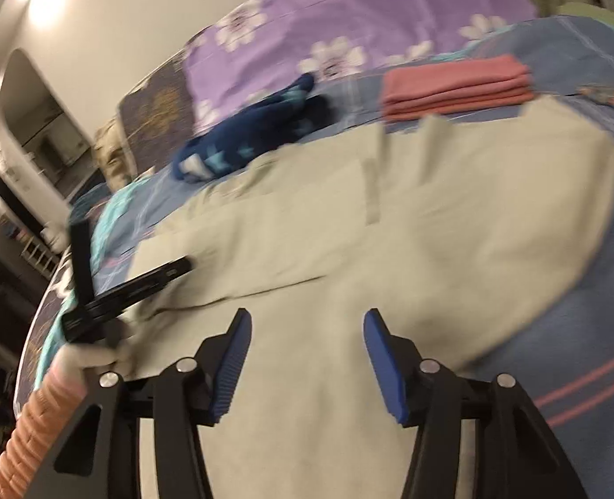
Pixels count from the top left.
distance the spot at 129,221 and the spot at 337,405
Measure in millimeters. A rough figure will do. Spell it out.
Seven hundred forty-nine millimetres.
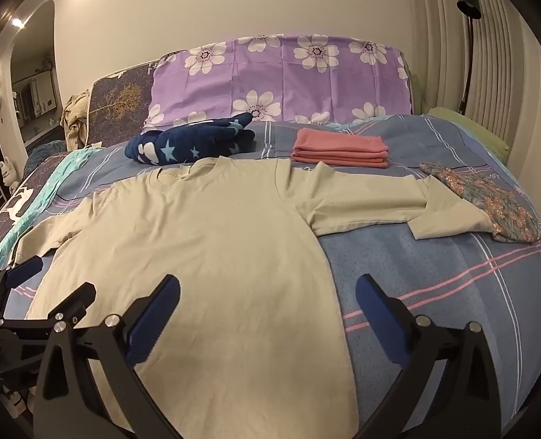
distance the spot at 203,163 and the spot at 128,375
Measure in millimeters. A rough figure will do. Spell it out.
Four hundred twelve millimetres.
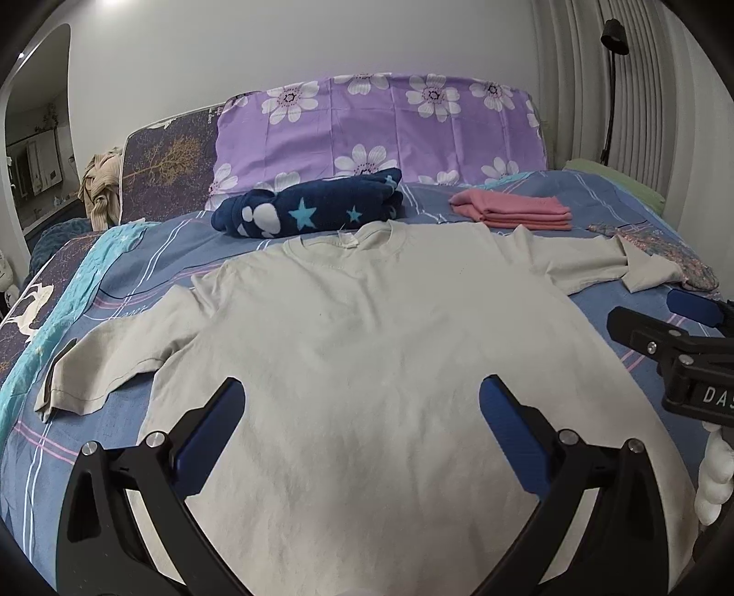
distance the spot at 294,420 and the spot at 369,420
Measure in millimeters. A rough figure will do. Spell it out.
Fifty-four millimetres.
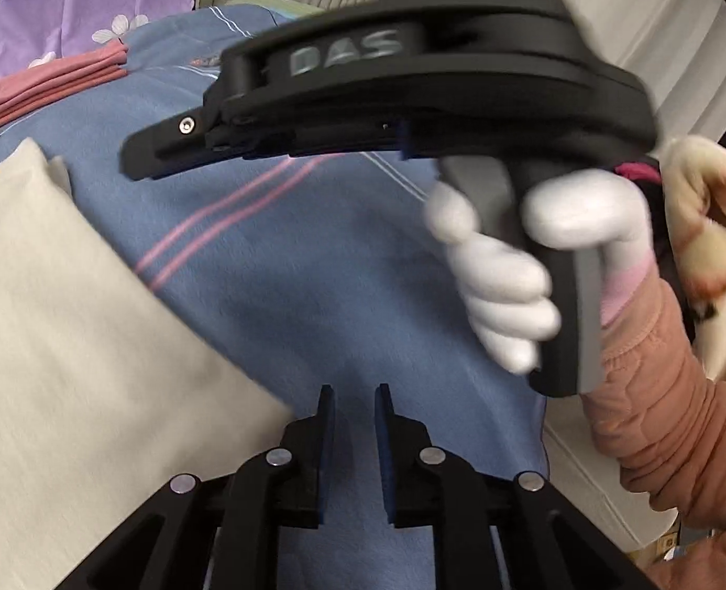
distance the spot at 525,326 and the spot at 419,432
Measure in millimeters. A rough figure will do. Spell it out.
Fifty-four millimetres.
